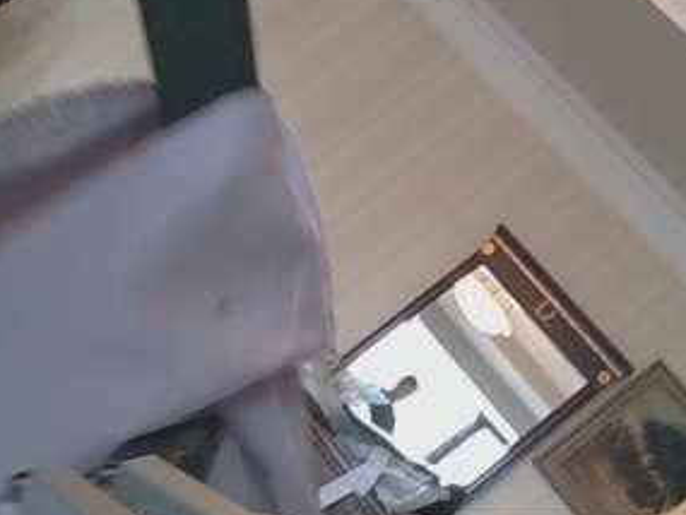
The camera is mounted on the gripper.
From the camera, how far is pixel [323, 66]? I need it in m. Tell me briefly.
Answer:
Relative to the camera, pixel [323, 66] sits at a depth of 4.137 m.
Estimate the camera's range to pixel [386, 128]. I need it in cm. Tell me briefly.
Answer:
The camera sees pixel [386, 128] at a depth of 400.1 cm.
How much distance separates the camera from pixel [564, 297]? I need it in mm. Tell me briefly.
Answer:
Pixel [564, 297] appears at a camera distance of 3590 mm.
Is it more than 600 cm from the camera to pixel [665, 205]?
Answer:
No.
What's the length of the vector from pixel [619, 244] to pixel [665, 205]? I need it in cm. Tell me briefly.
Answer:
The distance of pixel [619, 244] from pixel [665, 205] is about 24.9 cm.
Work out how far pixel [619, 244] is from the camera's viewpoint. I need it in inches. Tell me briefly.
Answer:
From the viewpoint of this photo, pixel [619, 244] is 145.7 in away.
